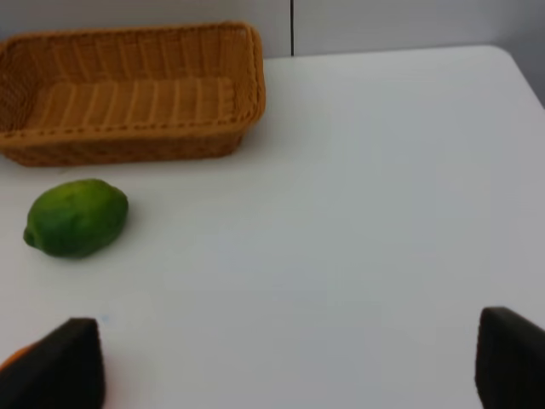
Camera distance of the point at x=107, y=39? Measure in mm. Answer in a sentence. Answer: The point at x=107, y=39 sits 590 millimeters from the camera.
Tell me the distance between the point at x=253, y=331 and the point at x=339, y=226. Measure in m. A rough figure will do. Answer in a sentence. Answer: A string stretched from the point at x=253, y=331 to the point at x=339, y=226 would measure 0.13 meters.
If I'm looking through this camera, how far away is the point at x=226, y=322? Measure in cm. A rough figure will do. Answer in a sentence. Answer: The distance from the camera to the point at x=226, y=322 is 42 centimeters.
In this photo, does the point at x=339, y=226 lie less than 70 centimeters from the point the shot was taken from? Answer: Yes
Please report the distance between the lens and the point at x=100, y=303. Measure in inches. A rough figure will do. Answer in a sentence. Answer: Measured from the camera, the point at x=100, y=303 is 17 inches away.
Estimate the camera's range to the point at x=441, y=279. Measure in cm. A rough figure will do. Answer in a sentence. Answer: The depth of the point at x=441, y=279 is 43 centimeters.
